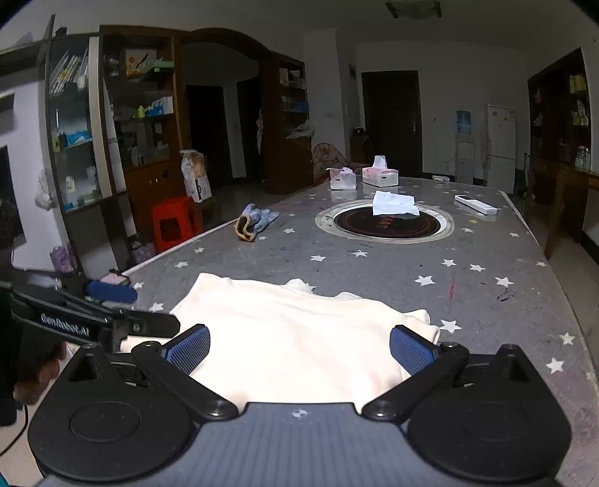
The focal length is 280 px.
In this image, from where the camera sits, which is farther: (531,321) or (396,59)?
(396,59)

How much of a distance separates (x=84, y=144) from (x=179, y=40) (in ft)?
5.28

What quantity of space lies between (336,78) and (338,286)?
4.46 m

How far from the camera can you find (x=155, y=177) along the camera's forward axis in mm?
2076

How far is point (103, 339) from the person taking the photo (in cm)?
12.2

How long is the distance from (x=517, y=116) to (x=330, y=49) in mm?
3244

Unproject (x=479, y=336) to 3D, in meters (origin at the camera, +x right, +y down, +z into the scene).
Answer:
(0.187, 0.080, 0.237)

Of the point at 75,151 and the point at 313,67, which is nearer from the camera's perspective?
the point at 75,151

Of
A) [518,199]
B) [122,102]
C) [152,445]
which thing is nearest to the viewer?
[152,445]

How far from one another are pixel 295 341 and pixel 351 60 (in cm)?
522.5

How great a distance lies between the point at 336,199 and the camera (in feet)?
2.64

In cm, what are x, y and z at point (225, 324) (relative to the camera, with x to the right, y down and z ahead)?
(-7.3, 6.4, 26.4)

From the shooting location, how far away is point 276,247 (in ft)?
1.63

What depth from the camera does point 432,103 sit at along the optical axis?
3.82 meters

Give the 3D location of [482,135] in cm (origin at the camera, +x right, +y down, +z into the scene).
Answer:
(302.9, -206.7, 355.0)

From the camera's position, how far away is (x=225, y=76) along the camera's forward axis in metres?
4.05

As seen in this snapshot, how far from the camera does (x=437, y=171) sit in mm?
4281

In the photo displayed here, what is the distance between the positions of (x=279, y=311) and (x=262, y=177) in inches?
177.56

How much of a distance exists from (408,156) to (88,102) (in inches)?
184.75

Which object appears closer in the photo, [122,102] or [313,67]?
[122,102]

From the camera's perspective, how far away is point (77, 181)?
1259 millimetres

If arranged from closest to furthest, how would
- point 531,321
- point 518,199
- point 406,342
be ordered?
point 406,342
point 531,321
point 518,199

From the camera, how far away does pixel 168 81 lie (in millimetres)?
2063
